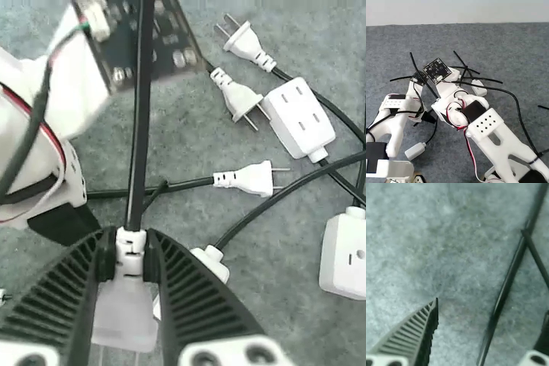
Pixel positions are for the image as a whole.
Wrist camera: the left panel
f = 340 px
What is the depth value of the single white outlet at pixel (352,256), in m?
The camera is 0.213 m from the single white outlet at pixel (352,256).
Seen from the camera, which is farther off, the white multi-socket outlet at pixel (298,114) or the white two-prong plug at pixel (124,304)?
My answer is the white multi-socket outlet.
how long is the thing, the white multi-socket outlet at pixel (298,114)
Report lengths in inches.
2.3 in.
